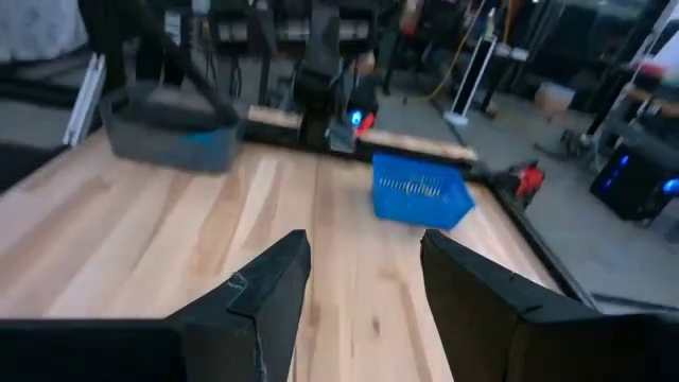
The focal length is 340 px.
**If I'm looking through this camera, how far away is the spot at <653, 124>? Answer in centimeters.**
Approximately 315.4 centimeters.

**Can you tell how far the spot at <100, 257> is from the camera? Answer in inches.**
The camera is 14.2 inches from the spot at <100, 257>.

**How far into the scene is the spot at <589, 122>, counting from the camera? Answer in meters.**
The depth is 4.686 meters.

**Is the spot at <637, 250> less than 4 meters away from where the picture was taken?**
yes

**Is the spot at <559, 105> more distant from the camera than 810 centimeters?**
no

